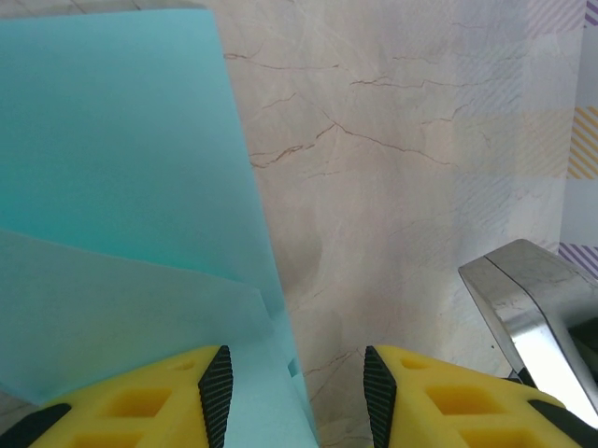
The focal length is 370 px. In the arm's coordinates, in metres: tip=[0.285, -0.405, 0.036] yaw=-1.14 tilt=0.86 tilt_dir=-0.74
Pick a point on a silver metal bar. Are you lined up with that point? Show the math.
Silver metal bar: at (528, 313)
Where the gripper would land, going straight down: (253, 343)
Offset right in the picture ≈ 0.032 m
Offset up in the picture ≈ 0.015 m
Picture right, in the arm's axes = (cos(yaw), sin(yaw)) = (cos(-1.14), sin(-1.14)) = (0.418, -0.909)
Picture up, in the arm's axes = (-sin(yaw), cos(yaw)) = (0.909, 0.418)
Move = offset right × picture right + offset up × picture up = 0.032 × (0.418, -0.909) + 0.015 × (0.909, 0.418) = (0.027, -0.023) m
New position = tip + move = (0.285, -0.405) + (0.027, -0.023) = (0.312, -0.428) m
Distance to move = √(0.027² + (-0.023)²) = 0.035 m
Lined up (within 0.02 m)? 0.035 ≥ 0.02, so no
